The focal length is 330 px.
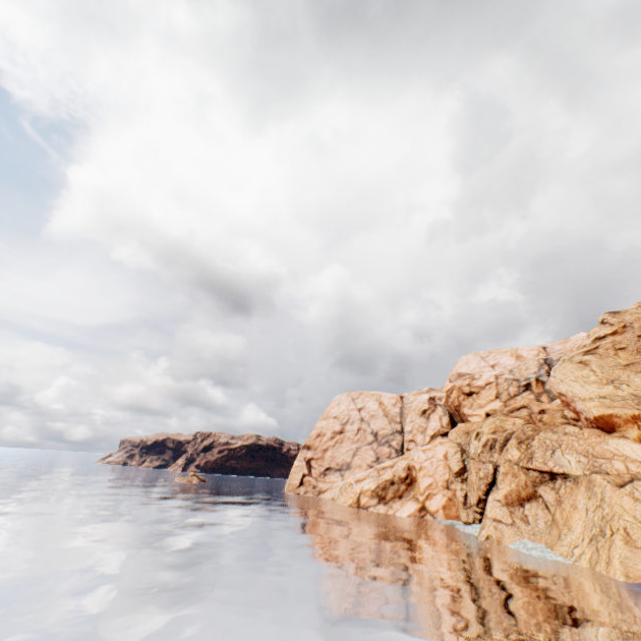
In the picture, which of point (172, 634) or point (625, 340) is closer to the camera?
point (172, 634)

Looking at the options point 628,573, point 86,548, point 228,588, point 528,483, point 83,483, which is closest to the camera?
point 228,588

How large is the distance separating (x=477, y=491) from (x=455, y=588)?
25082mm

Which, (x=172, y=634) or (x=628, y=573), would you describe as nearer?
(x=172, y=634)

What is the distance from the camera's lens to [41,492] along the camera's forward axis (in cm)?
4873

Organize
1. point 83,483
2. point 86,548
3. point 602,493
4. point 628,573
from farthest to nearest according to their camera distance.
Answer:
1. point 83,483
2. point 602,493
3. point 628,573
4. point 86,548

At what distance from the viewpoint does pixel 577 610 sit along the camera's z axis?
1885 cm

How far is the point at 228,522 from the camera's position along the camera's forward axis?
121ft

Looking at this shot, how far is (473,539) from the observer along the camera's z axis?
36815 mm

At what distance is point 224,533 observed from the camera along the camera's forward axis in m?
31.4

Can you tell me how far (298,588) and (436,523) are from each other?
115ft

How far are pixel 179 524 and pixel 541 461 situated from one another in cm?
4254

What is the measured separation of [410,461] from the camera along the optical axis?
199ft

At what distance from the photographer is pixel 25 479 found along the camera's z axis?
6386cm

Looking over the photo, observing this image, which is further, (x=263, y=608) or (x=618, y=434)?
(x=618, y=434)

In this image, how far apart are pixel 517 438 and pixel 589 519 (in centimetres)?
1276

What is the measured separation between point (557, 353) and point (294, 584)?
8230 centimetres

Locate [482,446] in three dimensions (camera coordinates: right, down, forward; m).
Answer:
(22.47, 17.44, 44.83)

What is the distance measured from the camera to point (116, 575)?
19.4 meters

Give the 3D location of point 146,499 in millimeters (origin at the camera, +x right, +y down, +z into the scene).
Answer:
(-26807, 27553, 50070)

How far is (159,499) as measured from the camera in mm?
50937

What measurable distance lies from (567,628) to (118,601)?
22650 millimetres

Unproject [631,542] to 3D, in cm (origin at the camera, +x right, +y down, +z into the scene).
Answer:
(2678, 1918, 2784)
